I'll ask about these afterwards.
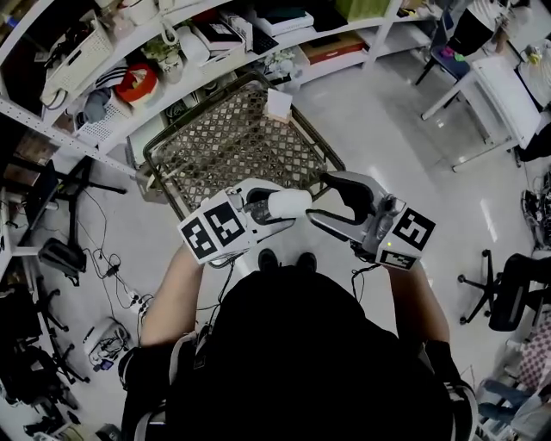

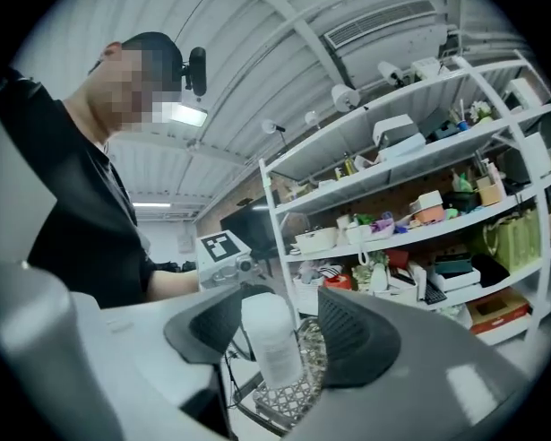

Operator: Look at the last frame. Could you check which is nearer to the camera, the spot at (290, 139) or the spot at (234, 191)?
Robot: the spot at (290, 139)
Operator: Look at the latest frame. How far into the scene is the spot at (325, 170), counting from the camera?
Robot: approx. 4.6 feet
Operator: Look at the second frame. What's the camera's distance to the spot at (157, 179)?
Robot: approx. 7.3 feet
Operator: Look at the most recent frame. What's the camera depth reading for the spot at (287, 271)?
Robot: approx. 3.6 feet
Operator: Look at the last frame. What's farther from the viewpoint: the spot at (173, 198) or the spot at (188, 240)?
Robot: the spot at (188, 240)
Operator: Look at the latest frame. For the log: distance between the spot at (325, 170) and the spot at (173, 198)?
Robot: approx. 11.6 feet
